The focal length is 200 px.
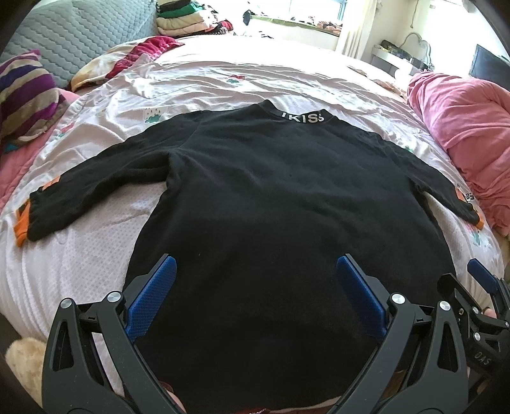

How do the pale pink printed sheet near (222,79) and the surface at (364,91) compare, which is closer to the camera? The pale pink printed sheet near (222,79)
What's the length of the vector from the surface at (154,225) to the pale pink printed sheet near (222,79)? 45.9 centimeters
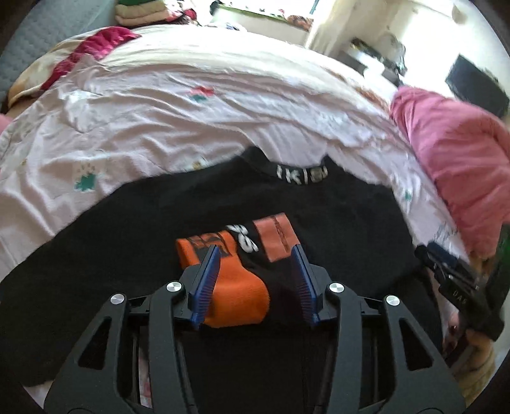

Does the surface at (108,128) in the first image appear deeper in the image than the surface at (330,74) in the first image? No
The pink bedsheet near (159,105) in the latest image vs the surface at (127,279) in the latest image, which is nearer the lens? The surface at (127,279) in the latest image
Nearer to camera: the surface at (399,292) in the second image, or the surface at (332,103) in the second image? The surface at (399,292) in the second image
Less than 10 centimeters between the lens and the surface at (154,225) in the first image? No
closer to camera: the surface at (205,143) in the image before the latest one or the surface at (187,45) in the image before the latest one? The surface at (205,143) in the image before the latest one
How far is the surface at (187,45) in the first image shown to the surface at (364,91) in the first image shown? 102.9 centimeters
